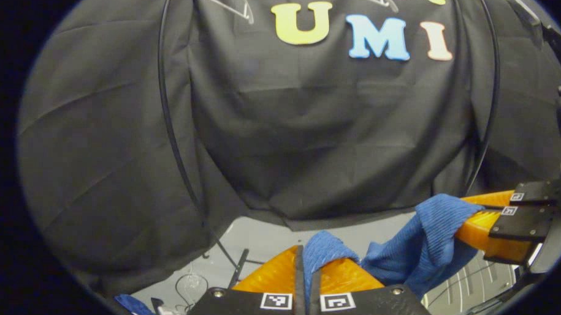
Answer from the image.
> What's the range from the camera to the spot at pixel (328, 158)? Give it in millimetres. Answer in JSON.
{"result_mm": 966}
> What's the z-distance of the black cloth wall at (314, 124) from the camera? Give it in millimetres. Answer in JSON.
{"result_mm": 918}
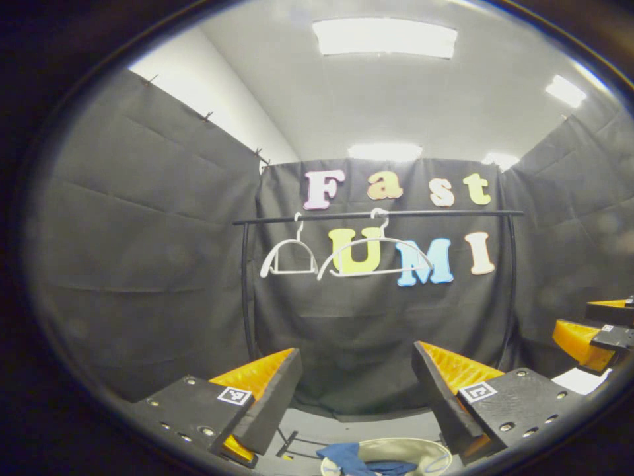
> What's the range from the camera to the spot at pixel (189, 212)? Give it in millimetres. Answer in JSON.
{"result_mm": 982}
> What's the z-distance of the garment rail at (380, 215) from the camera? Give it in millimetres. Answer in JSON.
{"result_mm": 594}
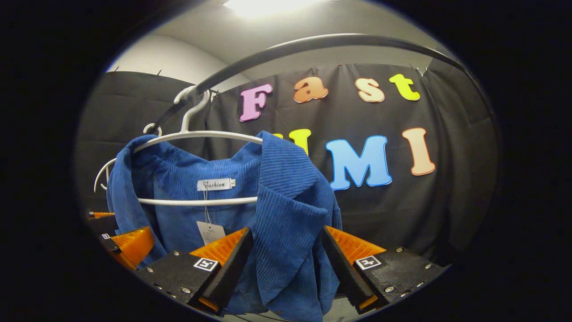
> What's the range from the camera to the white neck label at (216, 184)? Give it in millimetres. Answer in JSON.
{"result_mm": 170}
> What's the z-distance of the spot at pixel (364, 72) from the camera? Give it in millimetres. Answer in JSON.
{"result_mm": 686}
